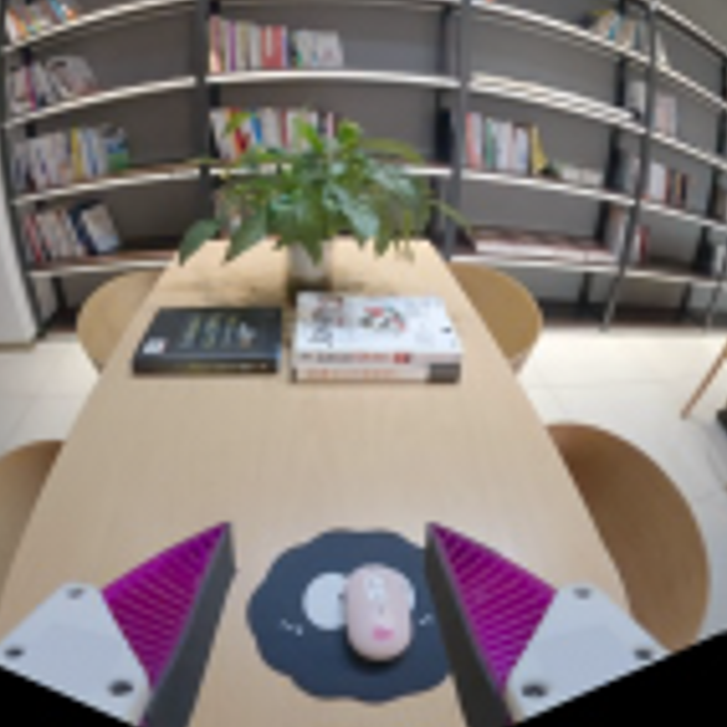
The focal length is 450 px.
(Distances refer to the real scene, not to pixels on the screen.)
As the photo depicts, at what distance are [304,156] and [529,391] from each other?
1.613m

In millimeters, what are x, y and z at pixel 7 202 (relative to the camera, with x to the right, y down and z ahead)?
(-1779, -823, 1612)

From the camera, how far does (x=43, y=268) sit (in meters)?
1.900

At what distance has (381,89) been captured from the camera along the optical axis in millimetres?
1887

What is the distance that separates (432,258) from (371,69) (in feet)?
4.260

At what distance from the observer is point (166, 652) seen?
0.251ft

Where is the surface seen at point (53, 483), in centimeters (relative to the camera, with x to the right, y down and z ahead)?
(-40.3, 16.2, 47.1)

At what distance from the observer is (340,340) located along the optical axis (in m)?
0.704

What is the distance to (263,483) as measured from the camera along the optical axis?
0.523m

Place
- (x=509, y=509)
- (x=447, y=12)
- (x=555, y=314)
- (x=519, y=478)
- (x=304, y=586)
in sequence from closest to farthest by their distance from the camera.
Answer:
(x=304, y=586)
(x=509, y=509)
(x=519, y=478)
(x=447, y=12)
(x=555, y=314)

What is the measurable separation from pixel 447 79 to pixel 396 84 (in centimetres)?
35.0

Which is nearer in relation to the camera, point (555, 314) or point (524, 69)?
point (524, 69)

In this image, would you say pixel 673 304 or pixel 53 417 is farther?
pixel 673 304

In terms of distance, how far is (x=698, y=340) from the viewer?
256.5cm

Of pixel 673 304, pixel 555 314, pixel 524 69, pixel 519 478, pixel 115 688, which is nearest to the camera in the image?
pixel 115 688

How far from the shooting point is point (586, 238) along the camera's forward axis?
2496 millimetres

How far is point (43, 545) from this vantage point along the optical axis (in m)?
0.393

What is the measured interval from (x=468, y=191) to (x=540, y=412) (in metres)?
1.230

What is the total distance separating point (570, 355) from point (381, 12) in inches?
79.13

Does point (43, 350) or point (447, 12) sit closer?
point (447, 12)

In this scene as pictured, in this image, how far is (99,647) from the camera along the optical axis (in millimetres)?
70

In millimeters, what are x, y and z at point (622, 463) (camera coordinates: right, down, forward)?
(428, 163, 633)

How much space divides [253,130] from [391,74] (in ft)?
2.201
